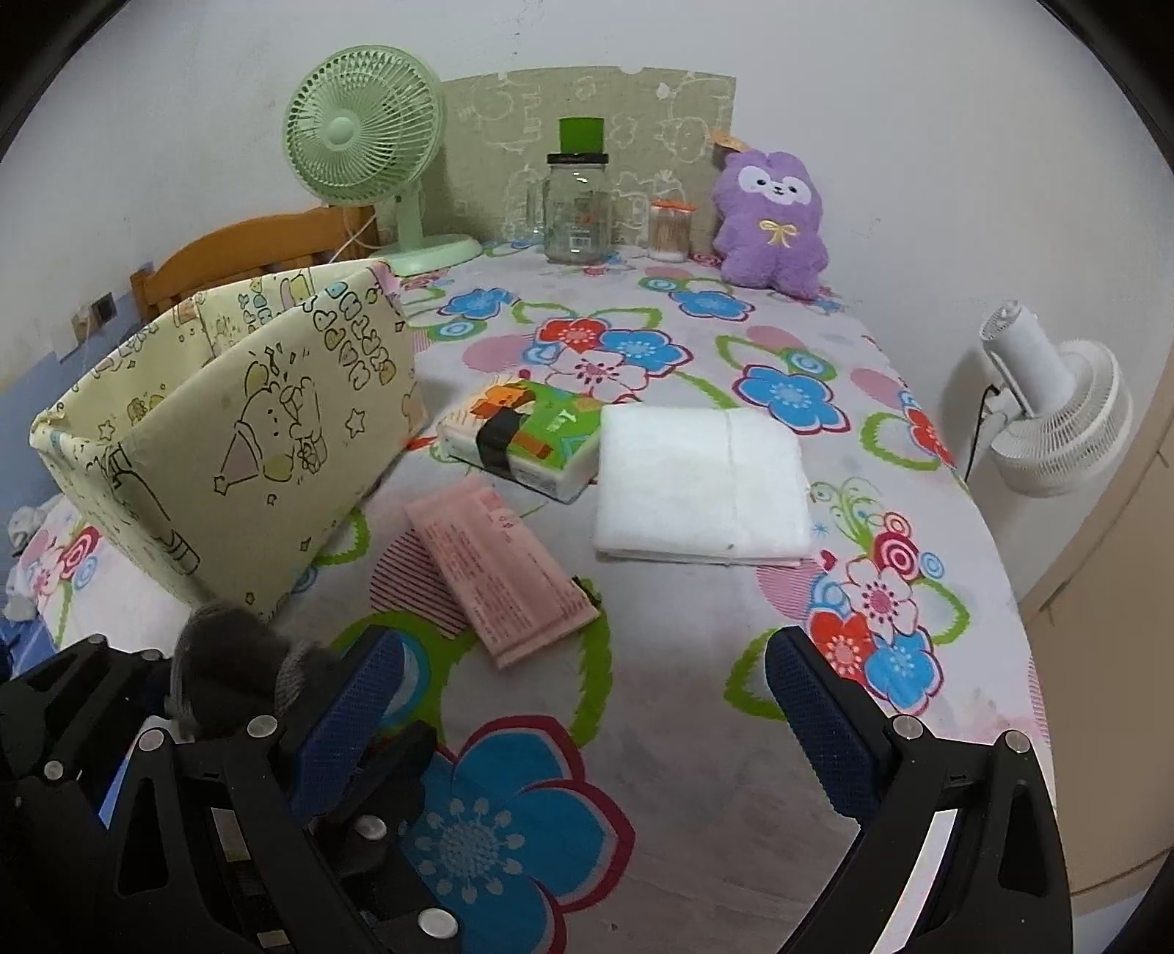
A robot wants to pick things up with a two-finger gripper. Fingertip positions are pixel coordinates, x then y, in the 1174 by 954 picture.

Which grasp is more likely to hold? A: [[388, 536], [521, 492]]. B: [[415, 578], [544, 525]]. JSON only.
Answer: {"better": "B", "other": "blocked"}

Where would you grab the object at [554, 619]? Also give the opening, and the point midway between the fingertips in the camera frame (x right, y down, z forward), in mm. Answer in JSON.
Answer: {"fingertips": [[416, 593], [551, 524]], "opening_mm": 61, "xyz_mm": [-38, 21, 171]}

